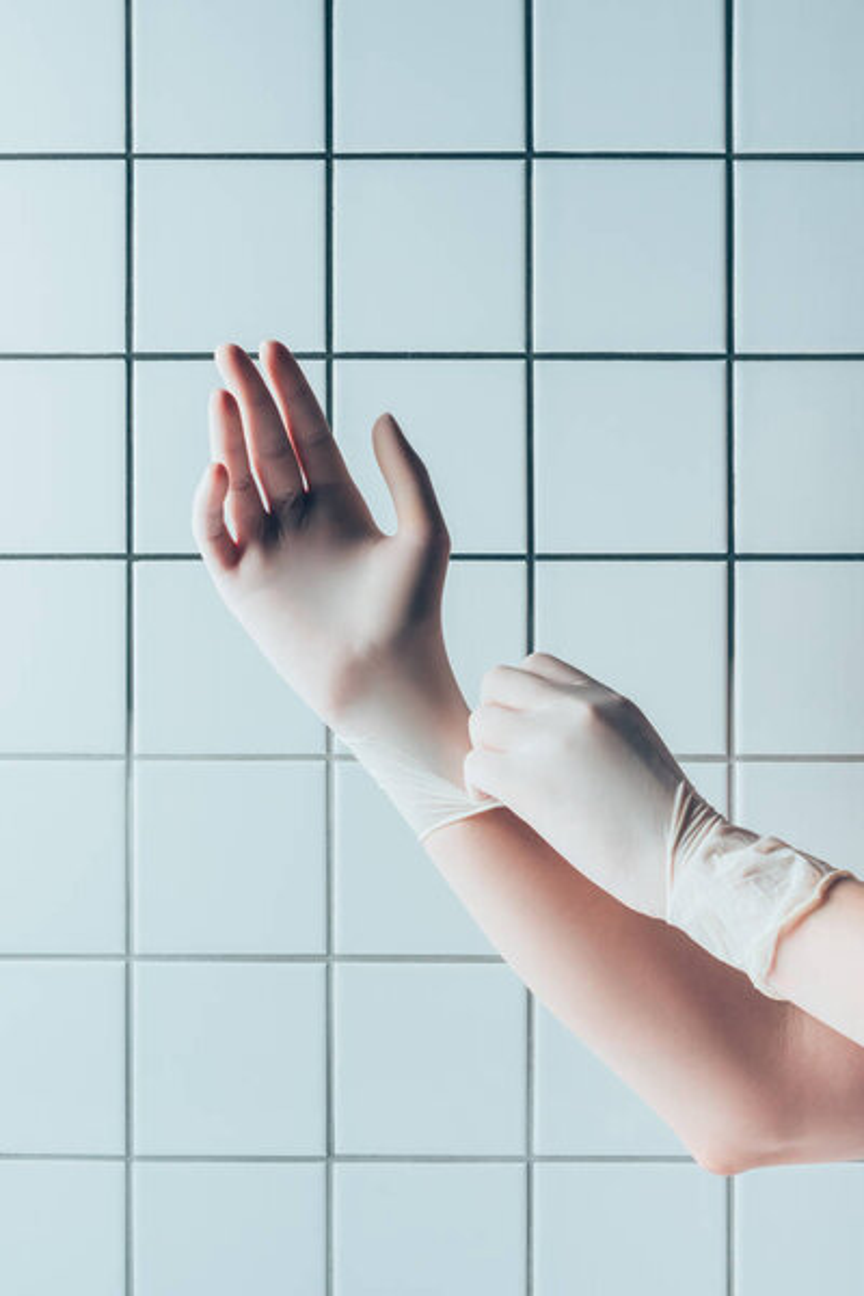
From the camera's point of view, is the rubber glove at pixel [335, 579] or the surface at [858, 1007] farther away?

The rubber glove at pixel [335, 579].

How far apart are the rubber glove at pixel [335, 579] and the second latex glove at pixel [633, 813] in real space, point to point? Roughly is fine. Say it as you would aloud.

Eighteen centimetres.

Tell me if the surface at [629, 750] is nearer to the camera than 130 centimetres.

Yes.

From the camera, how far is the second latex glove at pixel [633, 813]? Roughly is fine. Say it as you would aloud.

Sixty-four centimetres.

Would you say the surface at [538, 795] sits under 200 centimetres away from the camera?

Yes.

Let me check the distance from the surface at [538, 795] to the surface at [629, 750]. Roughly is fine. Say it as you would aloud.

Four centimetres.

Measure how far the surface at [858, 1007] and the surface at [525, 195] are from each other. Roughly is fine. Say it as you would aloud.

Fifty-one centimetres.

